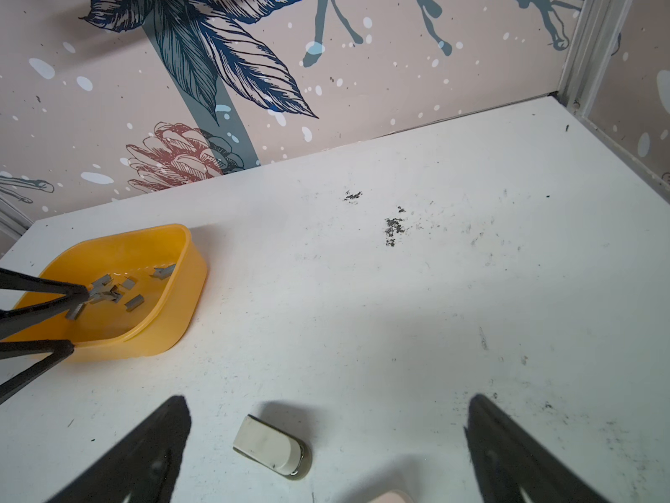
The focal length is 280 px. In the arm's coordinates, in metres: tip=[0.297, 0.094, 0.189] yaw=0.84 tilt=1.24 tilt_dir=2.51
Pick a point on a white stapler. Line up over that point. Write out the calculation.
White stapler: pixel (272, 449)
Where the gripper would land: (388, 477)
Gap right in the picture ≈ -0.081 m
Gap up in the picture ≈ 0.016 m
Picture right, in the arm's axes = (cos(yaw), sin(yaw)) = (cos(0.84), sin(0.84)) = (0.667, 0.745)
Picture up, in the arm's axes = (-sin(yaw), cos(yaw)) = (-0.745, 0.667)
Move = gap right × picture right + gap up × picture up = -0.081 × (0.667, 0.745) + 0.016 × (-0.745, 0.667) = (-0.066, -0.050) m
Target = tip + move = (0.297, 0.094) + (-0.066, -0.050) = (0.231, 0.044) m
Distance to move = √((-0.066)² + (-0.050)²) = 0.083 m
Already lined up (within 0.02 m)? 0.083 ≥ 0.02, so no
